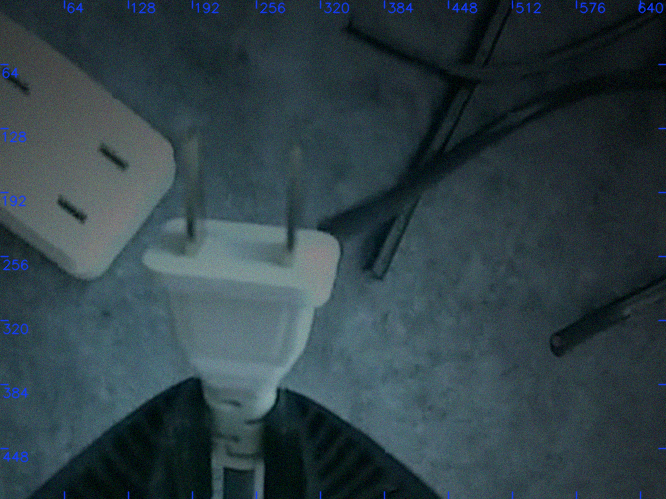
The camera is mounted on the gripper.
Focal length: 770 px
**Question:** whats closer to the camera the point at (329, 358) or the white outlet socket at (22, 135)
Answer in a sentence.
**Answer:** Comparing how far the point at (329, 358) and the white outlet socket at (22, 135) are from the camera, the nearer is the white outlet socket at (22, 135).

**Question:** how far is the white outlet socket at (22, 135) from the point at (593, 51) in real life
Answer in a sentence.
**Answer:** Going straight from the point at (593, 51) to the white outlet socket at (22, 135) covers 0.130 meters.

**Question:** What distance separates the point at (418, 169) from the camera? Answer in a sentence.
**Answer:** From the viewpoint of this photo, the point at (418, 169) is 0.171 meters away.

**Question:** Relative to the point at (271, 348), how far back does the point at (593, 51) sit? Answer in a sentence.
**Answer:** The distance from the camera to the point at (593, 51) exceeds that to the point at (271, 348) by 0.076 meters.

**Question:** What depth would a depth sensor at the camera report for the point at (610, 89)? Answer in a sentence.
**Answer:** The z-distance from the camera to the point at (610, 89) is 0.184 meters.

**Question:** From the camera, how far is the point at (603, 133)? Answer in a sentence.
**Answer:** The depth of the point at (603, 133) is 0.185 meters.

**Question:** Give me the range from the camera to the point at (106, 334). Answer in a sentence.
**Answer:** The camera is separated from the point at (106, 334) by 0.153 meters.

